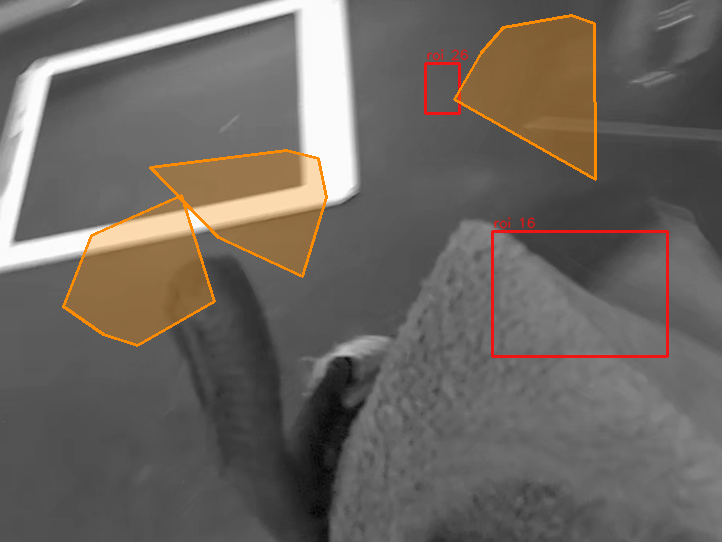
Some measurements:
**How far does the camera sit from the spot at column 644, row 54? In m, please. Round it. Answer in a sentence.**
The camera is 0.35 m from the spot at column 644, row 54.

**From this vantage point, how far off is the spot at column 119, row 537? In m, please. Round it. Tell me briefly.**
0.30 m, roughly.

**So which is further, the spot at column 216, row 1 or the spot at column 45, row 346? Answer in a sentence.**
The spot at column 216, row 1 is farther.

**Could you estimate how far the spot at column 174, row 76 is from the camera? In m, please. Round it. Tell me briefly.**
Depth: 0.45 m.

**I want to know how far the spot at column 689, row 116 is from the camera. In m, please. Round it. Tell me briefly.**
Looks like 0.34 m.

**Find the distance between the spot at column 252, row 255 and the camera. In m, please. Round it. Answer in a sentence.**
It's about 0.36 m away.

